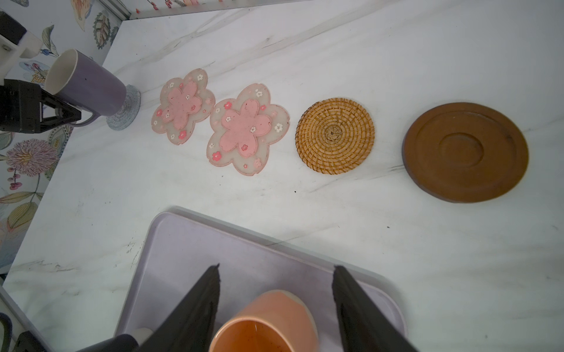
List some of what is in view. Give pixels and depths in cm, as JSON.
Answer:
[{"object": "grey-blue knitted coaster", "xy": [127, 109], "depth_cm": 45.2}, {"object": "lavender cup", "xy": [88, 85], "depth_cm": 35.5}]

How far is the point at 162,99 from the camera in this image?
42.8cm

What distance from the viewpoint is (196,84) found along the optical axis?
40.3 centimetres

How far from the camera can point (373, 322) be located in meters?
0.062

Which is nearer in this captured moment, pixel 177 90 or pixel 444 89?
pixel 444 89

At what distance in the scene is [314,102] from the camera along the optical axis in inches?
12.04

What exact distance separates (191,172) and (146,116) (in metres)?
0.193

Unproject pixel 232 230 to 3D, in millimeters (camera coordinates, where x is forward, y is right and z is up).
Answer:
(302, -66, -88)

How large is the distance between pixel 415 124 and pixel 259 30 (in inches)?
12.51

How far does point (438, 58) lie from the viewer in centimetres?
26.0

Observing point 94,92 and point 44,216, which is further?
point 44,216

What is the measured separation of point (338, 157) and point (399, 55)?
6.40 inches

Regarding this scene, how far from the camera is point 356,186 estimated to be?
0.257 metres

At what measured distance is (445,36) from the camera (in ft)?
0.868

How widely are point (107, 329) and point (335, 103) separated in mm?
510

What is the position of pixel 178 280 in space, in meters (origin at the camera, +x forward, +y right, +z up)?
(0.309, -0.152, -0.164)

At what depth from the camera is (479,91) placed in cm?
23.6

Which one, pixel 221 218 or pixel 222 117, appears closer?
pixel 221 218
